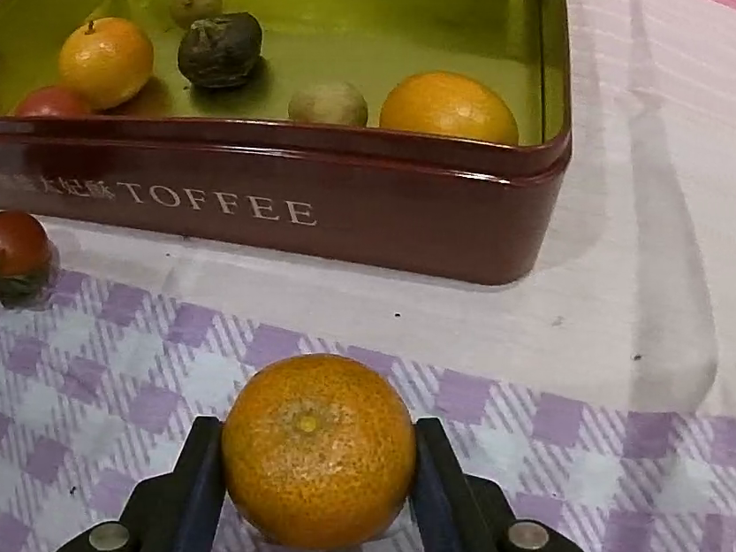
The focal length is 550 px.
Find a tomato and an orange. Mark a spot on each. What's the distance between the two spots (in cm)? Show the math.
Tomato: pixel (56, 101), depth ~ 17.9 cm
Orange: pixel (316, 436), depth ~ 10.1 cm
Difference in the image plane ~ 13.8 cm
Depth difference = 17.9 - 10.1 = 7.8 cm
Total distance = sqrt(difference in the image plane**2 + depth difference**2) = sqrt(13.8**2 + 7.8**2) = 15.9 cm
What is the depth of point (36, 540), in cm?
12.6
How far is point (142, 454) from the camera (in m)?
0.136
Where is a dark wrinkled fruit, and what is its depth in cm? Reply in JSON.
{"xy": [218, 53], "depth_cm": 19.0}
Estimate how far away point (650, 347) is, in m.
0.128
